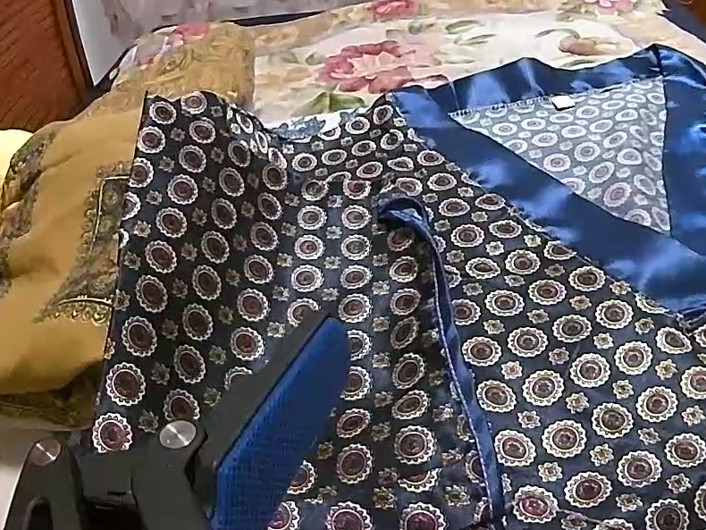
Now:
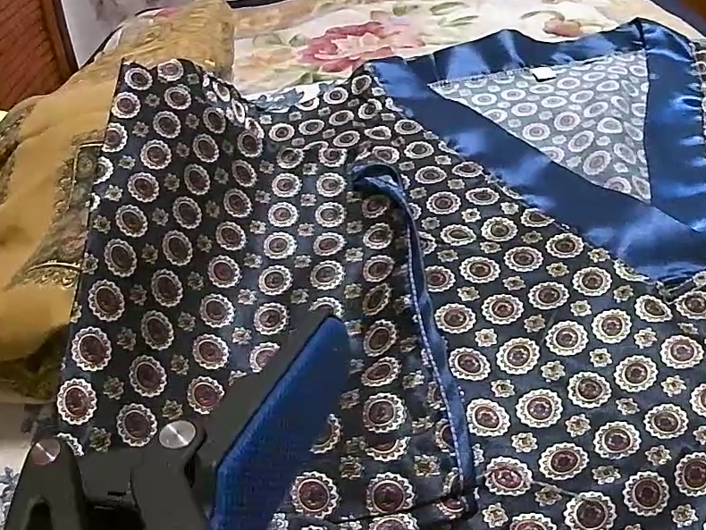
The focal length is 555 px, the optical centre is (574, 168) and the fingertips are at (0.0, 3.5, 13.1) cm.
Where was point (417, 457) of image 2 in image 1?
[448, 487]
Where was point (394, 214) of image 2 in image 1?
[419, 247]
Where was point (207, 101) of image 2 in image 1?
[231, 134]
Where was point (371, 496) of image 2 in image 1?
[404, 525]
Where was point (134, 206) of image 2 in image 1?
[163, 241]
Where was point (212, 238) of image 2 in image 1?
[240, 271]
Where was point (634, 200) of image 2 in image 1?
[654, 232]
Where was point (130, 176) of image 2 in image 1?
[157, 211]
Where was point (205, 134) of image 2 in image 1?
[230, 167]
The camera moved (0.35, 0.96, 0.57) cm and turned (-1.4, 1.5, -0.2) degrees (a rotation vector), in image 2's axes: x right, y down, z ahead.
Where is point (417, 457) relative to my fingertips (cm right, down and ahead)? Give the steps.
In image 1: (448, 487)
Lens distortion: too large to triangulate
Depth ≈ 14.8 cm
Right of the camera ≈ -4.8 cm
Down from the camera ≈ 8.8 cm
From the fingertips = (right, down, depth) − fingertips = (-4.8, 8.8, 14.8) − (0.0, 3.5, 13.1) = (-4.8, 5.3, 1.7) cm
Between the fingers? no
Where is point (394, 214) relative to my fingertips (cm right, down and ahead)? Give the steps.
In image 1: (419, 247)
Lens distortion: too large to triangulate
Depth ≈ 24.0 cm
Right of the camera ≈ -8.1 cm
Down from the camera ≈ 2.1 cm
From the fingertips = (right, down, depth) − fingertips = (-8.1, 2.1, 24.0) − (0.0, 3.5, 13.1) = (-8.1, -1.4, 10.9) cm
Between the fingers? no
